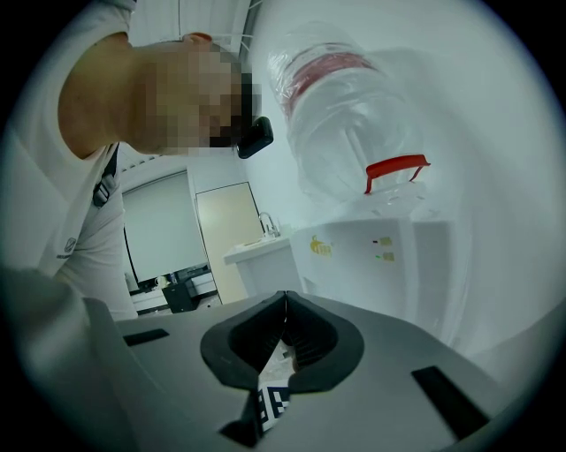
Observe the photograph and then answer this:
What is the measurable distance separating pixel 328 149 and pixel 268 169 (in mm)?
1062

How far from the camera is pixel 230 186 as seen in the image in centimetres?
196.4

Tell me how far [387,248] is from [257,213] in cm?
198.3

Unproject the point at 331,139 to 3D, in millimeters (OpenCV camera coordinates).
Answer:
(66, -121, 165)

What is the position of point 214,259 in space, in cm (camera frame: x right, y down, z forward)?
(-95.6, 46.5, 167.3)

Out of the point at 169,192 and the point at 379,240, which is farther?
the point at 169,192

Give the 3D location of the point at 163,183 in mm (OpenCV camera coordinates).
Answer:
(-2455, -849, 2089)

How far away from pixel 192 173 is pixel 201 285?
2025 mm

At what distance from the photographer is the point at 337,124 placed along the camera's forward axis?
0.492 ft

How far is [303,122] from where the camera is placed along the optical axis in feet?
0.626

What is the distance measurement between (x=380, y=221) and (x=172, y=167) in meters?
3.128

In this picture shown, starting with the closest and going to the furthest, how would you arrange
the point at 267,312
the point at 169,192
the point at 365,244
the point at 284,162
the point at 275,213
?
the point at 267,312 → the point at 365,244 → the point at 284,162 → the point at 275,213 → the point at 169,192

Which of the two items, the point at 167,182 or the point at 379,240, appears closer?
the point at 379,240

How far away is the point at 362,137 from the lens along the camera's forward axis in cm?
13.6

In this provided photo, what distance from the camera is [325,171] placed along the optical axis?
0.209 metres

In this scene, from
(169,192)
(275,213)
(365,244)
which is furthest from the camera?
(169,192)

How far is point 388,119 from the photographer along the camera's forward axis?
0.368 feet

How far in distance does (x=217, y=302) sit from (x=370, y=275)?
2.253 meters

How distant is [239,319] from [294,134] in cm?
28.0

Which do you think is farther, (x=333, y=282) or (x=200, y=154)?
(x=200, y=154)

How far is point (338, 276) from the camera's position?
0.153m

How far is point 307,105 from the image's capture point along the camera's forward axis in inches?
6.63

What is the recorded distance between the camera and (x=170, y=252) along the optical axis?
197.9 centimetres
